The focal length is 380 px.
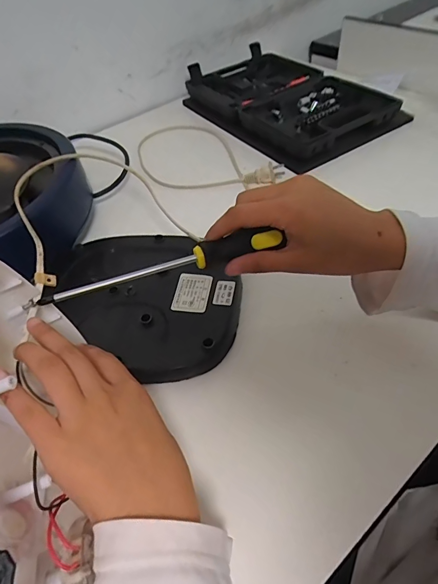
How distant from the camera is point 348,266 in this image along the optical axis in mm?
283

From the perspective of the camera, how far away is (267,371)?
401 millimetres

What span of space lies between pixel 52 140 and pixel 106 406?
0.416 m

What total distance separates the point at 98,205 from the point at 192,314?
26.8 centimetres

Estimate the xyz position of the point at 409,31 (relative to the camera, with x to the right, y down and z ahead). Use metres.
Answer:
(0.337, -0.461, 0.666)

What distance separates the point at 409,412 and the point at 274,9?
869mm

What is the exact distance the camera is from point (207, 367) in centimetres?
34.0

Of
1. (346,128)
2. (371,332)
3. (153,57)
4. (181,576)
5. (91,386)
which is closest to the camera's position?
(181,576)

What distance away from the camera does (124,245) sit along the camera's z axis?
1.481 feet

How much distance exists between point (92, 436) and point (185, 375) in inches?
5.34

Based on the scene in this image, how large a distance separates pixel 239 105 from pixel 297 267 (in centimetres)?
48.0

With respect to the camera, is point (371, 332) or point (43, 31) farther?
point (43, 31)

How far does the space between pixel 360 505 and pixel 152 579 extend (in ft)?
0.920

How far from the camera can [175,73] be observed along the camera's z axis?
0.728 m

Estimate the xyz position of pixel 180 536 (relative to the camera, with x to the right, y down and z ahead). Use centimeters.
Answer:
(-1.9, 12.1, 18.6)

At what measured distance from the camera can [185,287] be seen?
1.286ft

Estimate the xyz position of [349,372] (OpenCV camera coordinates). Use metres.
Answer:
(0.136, 0.084, 0.393)

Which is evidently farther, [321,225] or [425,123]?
[425,123]

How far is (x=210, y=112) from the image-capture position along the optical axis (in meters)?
0.681

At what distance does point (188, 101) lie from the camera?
0.722 metres

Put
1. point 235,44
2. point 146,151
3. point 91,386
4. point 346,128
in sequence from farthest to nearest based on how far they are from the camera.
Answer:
point 235,44 > point 146,151 > point 346,128 > point 91,386

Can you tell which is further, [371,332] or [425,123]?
[425,123]

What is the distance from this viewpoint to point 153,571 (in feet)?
0.566
